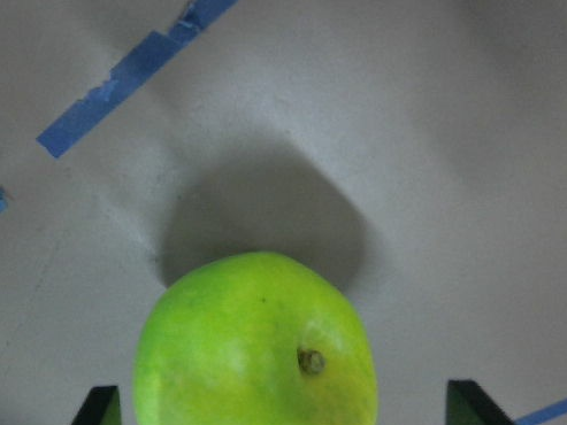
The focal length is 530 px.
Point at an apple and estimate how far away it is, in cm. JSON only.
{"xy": [254, 377], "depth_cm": 15.3}
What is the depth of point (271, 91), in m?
0.174
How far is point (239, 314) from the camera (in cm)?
15.9
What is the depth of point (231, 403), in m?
0.153
